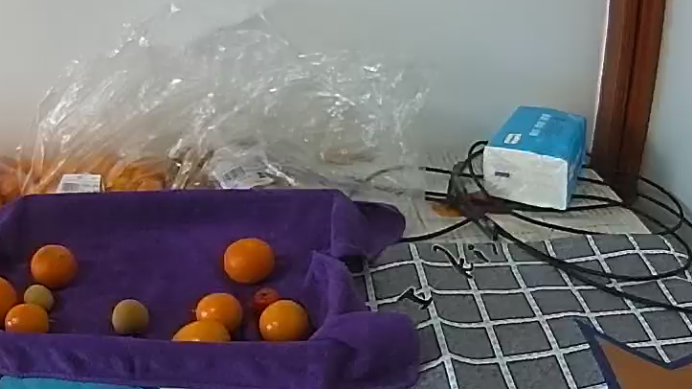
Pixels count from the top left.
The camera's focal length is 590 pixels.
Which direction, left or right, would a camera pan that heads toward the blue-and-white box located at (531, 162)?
right
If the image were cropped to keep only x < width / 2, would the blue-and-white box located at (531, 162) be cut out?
yes
